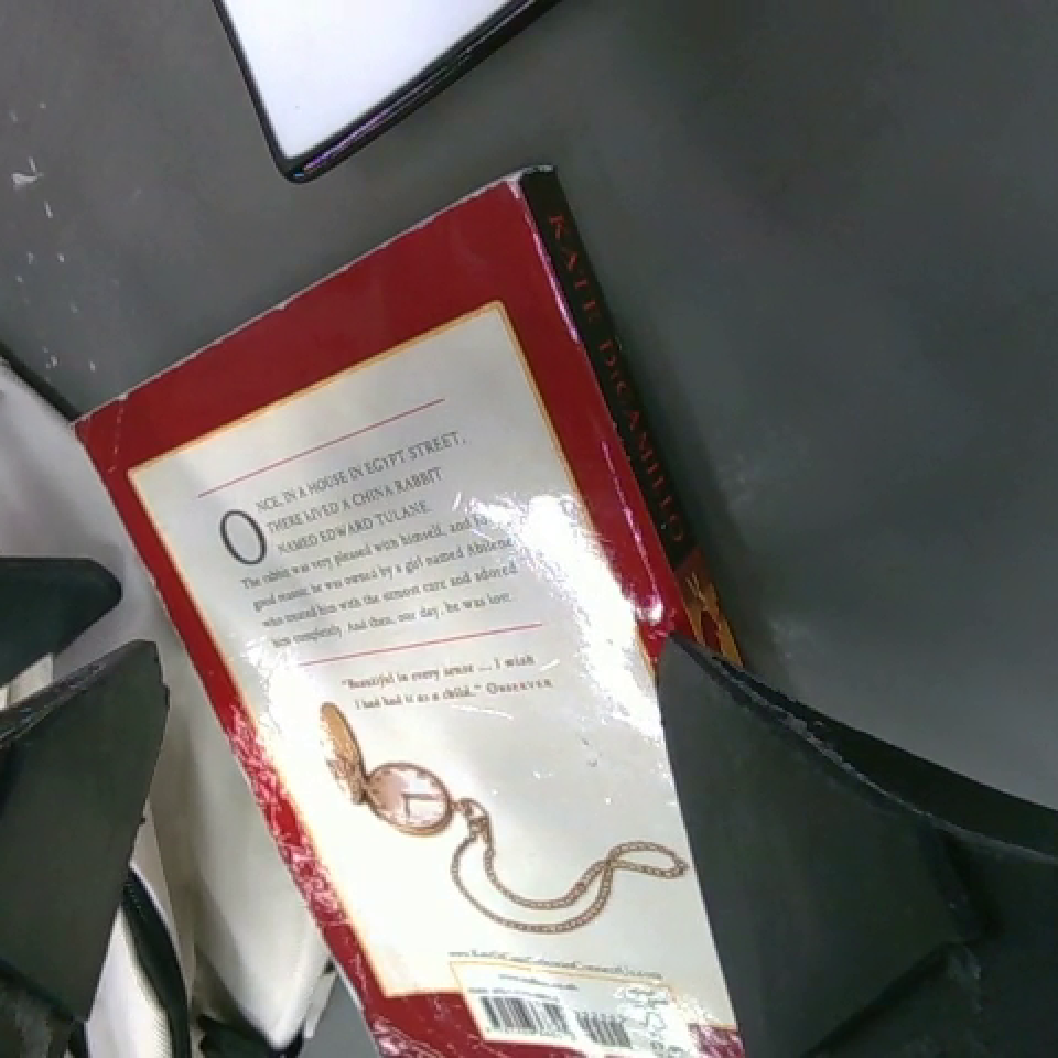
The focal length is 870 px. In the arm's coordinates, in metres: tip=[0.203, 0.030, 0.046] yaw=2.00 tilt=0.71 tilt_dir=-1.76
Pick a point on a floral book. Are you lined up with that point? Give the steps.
Floral book: pixel (400, 508)
Spot straight below the gripper: (484, 597)
Error right in the image ≈ -0.020 m
Error up in the image ≈ 0.014 m
Image right, in the arm's axes = (cos(yaw), sin(yaw)) = (cos(2.00), sin(2.00)) = (-0.416, 0.909)
Image up, in the arm's axes = (-sin(yaw), cos(yaw)) = (-0.909, -0.416)
Move = error right * image right + error up * image up = -0.020 * (-0.416, 0.909) + 0.014 * (-0.909, -0.416) = (-0.004, -0.024) m
New position = tip + move = (0.203, 0.030) + (-0.004, -0.024) = (0.199, 0.006) m
Length of the move = sqrt((-0.004)^2 + (-0.024)^2) = 0.024 m
Lined up (within 0.02 m)? 0.024 >= 0.02, so no
